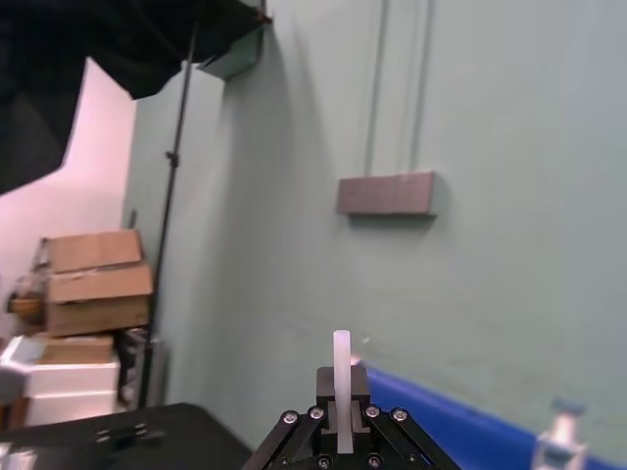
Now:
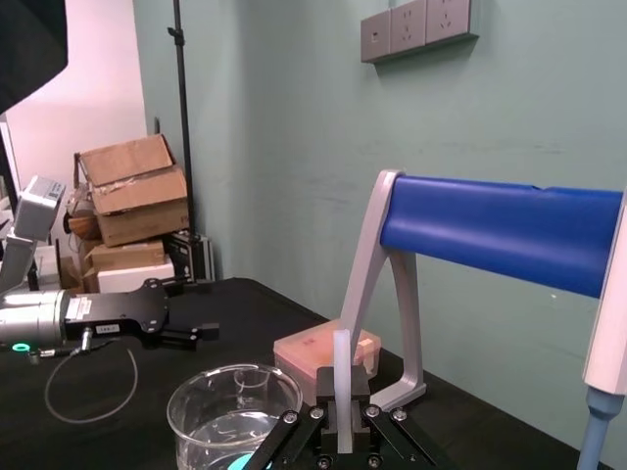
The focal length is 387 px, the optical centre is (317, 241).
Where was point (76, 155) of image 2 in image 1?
[44, 239]
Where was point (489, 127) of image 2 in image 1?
[442, 294]
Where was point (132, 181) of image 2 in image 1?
[95, 272]
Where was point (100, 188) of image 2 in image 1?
[60, 275]
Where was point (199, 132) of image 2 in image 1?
[174, 233]
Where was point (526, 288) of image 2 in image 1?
hidden
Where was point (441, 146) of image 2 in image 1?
[400, 300]
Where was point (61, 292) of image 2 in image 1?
[2, 448]
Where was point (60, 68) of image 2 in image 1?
[53, 167]
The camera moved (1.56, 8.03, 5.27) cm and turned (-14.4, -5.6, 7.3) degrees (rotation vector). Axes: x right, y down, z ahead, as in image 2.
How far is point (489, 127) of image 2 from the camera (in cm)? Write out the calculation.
Same point in image 1: (442, 294)
Lens distortion: small
Corrected for the turn = (442, 294) rotated by (14.4, 5.6, -7.3) degrees = (485, 177)
Shift in y = 177 - 127 = 50 px
Pixels from centre = 177 - 241 = -64 px
Depth = (focal length * move down - pixels from centre * move ahead) / shift = (387 * 8.03 - (-64) * 5.27) / 50 = (3107.61 - (-337.28)) / 50 = 3444.89 / 50 = 68.9 cm
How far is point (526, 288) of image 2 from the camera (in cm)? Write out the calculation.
Same point in image 1: hidden, so can't triangulate
Depth ~ 66.7 cm
